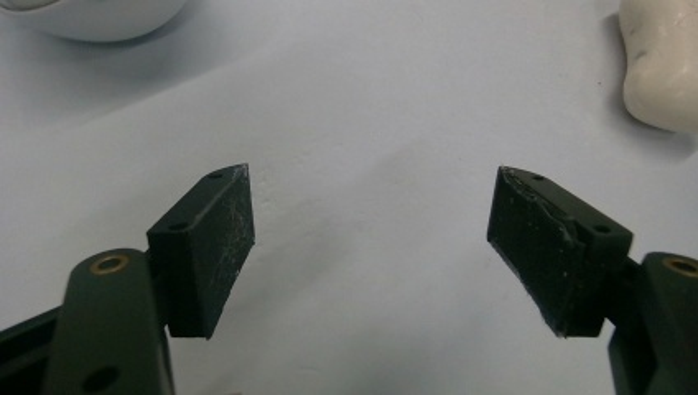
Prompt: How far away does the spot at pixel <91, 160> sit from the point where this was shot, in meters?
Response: 0.140 m

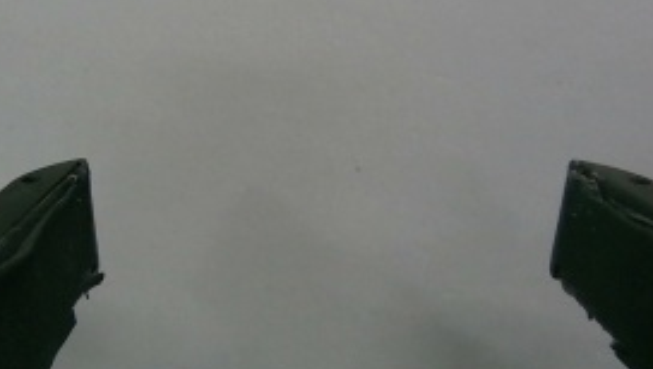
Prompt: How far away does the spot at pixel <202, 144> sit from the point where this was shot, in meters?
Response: 0.152 m

